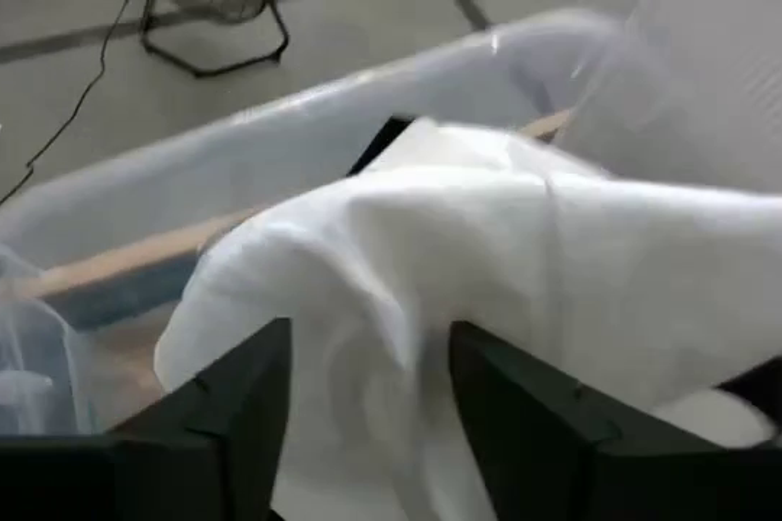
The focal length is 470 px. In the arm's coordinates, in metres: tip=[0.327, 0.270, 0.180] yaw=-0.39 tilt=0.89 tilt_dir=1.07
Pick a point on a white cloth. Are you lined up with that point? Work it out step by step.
White cloth: pixel (495, 261)
Going straight down, the gripper lands at: (369, 346)
Error right in the picture ~ 0.021 m
Error up in the picture ~ 0.009 m
Picture right, in the arm's axes = (cos(yaw), sin(yaw)) = (cos(-0.39), sin(-0.39)) = (0.925, -0.380)
Picture up, in the arm's axes = (-sin(yaw), cos(yaw)) = (0.380, 0.925)
Move = error right * picture right + error up * picture up = 0.021 * (0.925, -0.380) + 0.009 * (0.380, 0.925) = (0.023, 0.000) m
New position = tip + move = (0.327, 0.270) + (0.023, 0.000) = (0.350, 0.270) m
Distance to move = sqrt(0.023**2 + 0.000**2) = 0.023 m
Lined up (within 0.02 m)? 0.023 >= 0.02, so no
